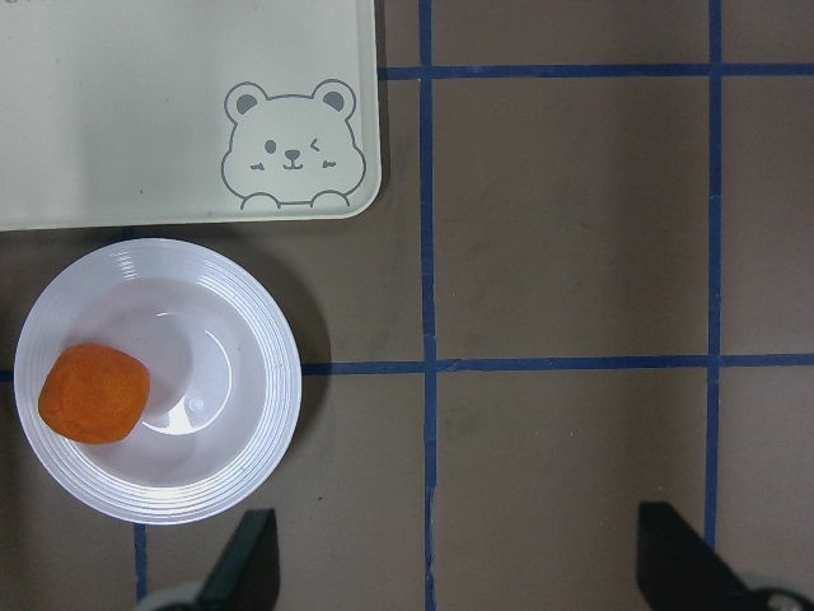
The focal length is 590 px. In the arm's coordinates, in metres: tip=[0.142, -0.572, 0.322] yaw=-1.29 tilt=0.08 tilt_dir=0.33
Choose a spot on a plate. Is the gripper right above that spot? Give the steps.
Plate: pixel (168, 302)
Spot straight below the gripper: (427, 371)
Error right in the image ~ -0.206 m
Error up in the image ~ 0.061 m
Image right, in the arm's axes = (cos(yaw), sin(yaw)) = (cos(-1.29), sin(-1.29)) = (0.277, -0.961)
Image up, in the arm's axes = (-sin(yaw), cos(yaw)) = (0.961, 0.277)
Move = error right * image right + error up * image up = -0.206 * (0.277, -0.961) + 0.061 * (0.961, 0.277) = (0.002, 0.215) m
New position = tip + move = (0.142, -0.572) + (0.002, 0.215) = (0.144, -0.357) m
Distance to move = sqrt(0.002**2 + 0.215**2) = 0.215 m
Lined up (within 0.02 m)? 0.215 >= 0.02, so no
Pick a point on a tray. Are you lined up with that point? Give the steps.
Tray: pixel (179, 111)
Spot straight below the gripper: (427, 371)
Error right in the image ~ -0.196 m
Error up in the image ~ 0.213 m
Image right, in the arm's axes = (cos(yaw), sin(yaw)) = (cos(-1.29), sin(-1.29)) = (0.277, -0.961)
Image up, in the arm's axes = (-sin(yaw), cos(yaw)) = (0.961, 0.277)
Move = error right * image right + error up * image up = -0.196 * (0.277, -0.961) + 0.213 * (0.961, 0.277) = (0.150, 0.247) m
New position = tip + move = (0.142, -0.572) + (0.150, 0.247) = (0.292, -0.325) m
Distance to move = sqrt(0.150**2 + 0.247**2) = 0.289 m
Lined up (within 0.02 m)? 0.289 >= 0.02, so no
